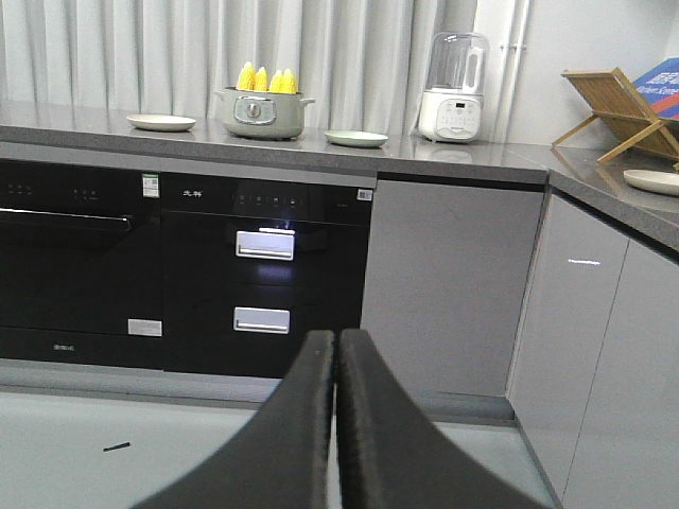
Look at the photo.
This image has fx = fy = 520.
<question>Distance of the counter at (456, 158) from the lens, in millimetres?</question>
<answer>1509mm</answer>
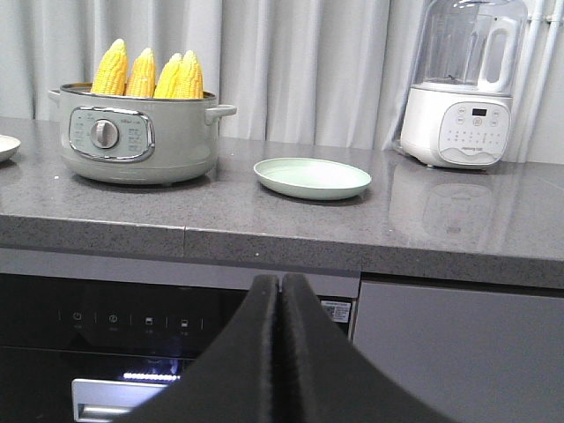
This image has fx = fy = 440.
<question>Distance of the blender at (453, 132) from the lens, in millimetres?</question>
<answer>921mm</answer>
